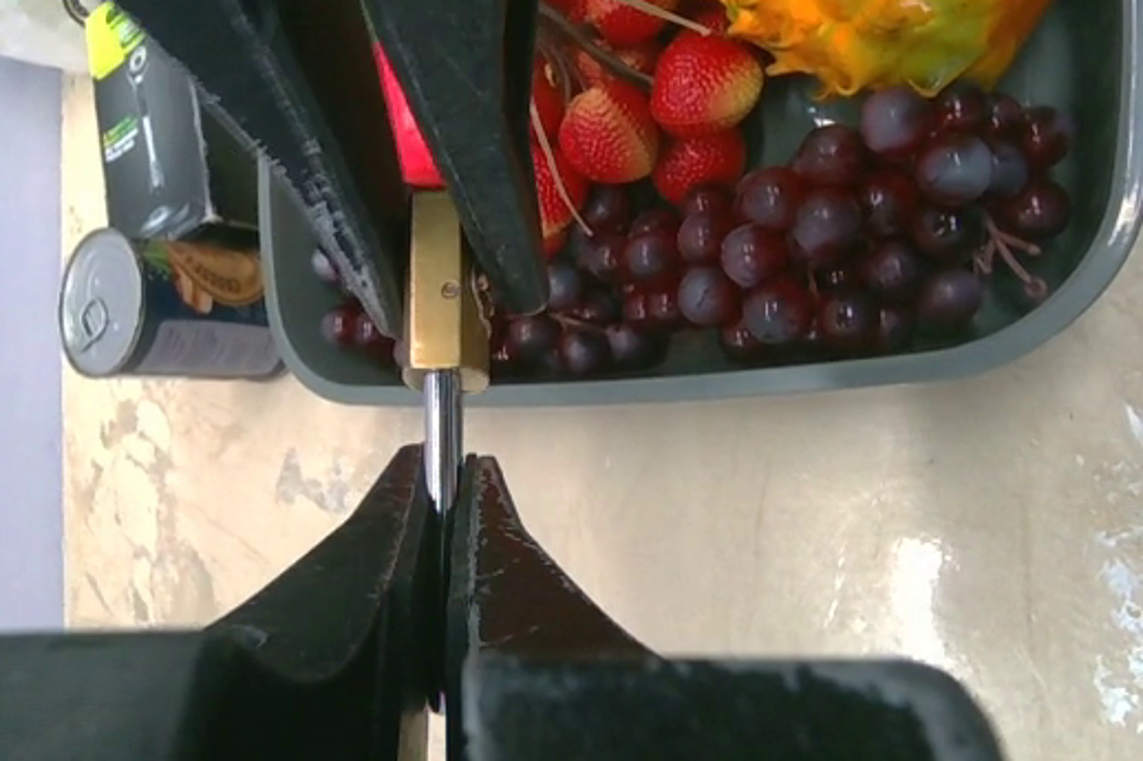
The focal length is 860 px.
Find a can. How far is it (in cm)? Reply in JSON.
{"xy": [148, 307], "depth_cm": 40.4}
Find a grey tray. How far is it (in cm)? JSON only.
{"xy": [1091, 60], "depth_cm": 25.2}
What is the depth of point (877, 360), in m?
0.258
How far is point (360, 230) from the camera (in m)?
0.118
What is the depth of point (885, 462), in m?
0.313
